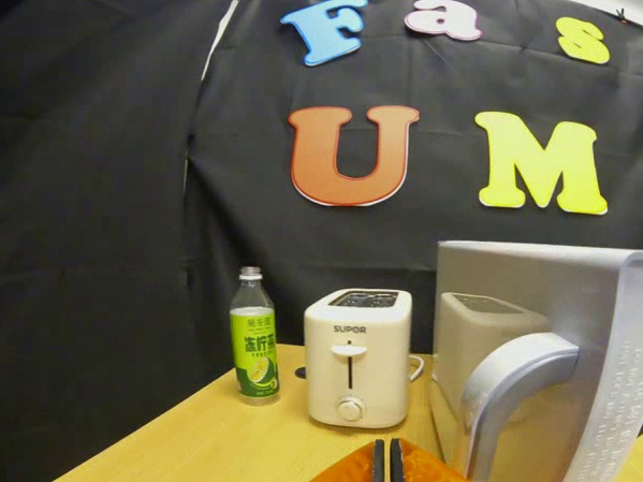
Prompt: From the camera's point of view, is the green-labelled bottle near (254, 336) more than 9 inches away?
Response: yes

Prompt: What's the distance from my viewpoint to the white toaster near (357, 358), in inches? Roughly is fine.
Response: approximately 14 inches

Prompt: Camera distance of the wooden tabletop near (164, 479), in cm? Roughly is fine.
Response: approximately 24 centimetres

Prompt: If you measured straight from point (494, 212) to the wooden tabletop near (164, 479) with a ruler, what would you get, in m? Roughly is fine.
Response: approximately 0.83 metres

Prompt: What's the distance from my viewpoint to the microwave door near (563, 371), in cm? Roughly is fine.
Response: approximately 10 centimetres

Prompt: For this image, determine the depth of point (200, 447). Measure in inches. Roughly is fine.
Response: approximately 12 inches

